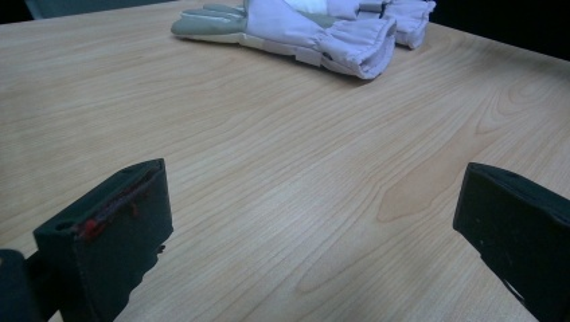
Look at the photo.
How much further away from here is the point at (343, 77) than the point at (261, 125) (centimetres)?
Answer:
6.8 cm
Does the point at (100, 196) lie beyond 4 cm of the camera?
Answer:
yes
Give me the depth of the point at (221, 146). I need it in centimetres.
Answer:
19.7 cm
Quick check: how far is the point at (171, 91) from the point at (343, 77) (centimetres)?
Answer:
16.1 cm
